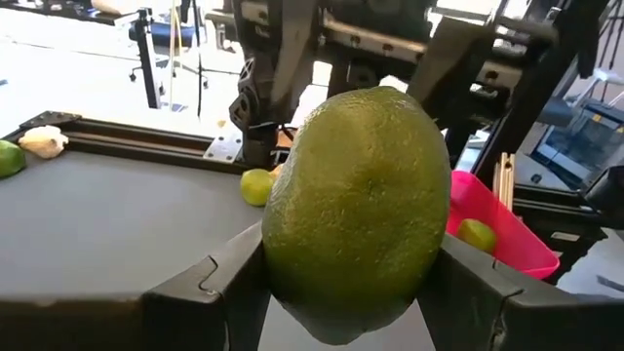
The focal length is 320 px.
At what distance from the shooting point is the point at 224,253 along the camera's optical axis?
0.077 metres

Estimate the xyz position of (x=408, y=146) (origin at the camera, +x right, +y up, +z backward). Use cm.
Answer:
(2.2, 0.8, -7.5)

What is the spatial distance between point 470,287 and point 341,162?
0.039m

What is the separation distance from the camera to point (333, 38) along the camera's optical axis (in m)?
0.190

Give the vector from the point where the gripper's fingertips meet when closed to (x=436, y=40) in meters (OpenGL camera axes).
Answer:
(0.049, 0.086, -0.042)

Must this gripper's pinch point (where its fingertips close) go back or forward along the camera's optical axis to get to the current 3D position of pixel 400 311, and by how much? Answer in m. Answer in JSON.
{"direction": "back", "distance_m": 0.028}

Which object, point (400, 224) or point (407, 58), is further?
point (407, 58)

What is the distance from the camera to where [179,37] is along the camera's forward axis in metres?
2.327

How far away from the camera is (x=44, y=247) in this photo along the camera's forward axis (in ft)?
1.145

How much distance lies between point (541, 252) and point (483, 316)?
381 mm

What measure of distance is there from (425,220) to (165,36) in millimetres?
2668

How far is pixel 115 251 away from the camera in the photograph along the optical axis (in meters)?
0.359

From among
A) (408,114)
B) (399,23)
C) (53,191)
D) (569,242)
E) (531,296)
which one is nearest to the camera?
(531,296)

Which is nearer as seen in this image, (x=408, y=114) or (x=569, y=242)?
(x=408, y=114)

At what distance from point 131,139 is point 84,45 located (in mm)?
3367

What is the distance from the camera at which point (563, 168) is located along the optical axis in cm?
238.0

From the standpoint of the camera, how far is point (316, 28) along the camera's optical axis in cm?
17.0

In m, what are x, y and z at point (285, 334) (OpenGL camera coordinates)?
(-0.029, -0.154, -0.310)

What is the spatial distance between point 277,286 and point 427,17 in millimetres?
169

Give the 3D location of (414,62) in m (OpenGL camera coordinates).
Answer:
(0.060, 0.069, -0.188)

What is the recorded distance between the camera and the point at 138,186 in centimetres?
45.1

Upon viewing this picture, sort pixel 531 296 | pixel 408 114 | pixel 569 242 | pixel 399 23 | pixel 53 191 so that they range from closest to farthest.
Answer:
1. pixel 531 296
2. pixel 408 114
3. pixel 399 23
4. pixel 53 191
5. pixel 569 242

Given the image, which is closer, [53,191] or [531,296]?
[531,296]

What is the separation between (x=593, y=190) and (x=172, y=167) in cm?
72.3

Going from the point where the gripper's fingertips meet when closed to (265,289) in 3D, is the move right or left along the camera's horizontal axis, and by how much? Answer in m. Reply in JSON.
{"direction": "left", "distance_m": 0.024}

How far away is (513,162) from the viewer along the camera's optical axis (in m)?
0.469

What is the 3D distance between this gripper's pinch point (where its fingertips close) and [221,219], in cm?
34.3
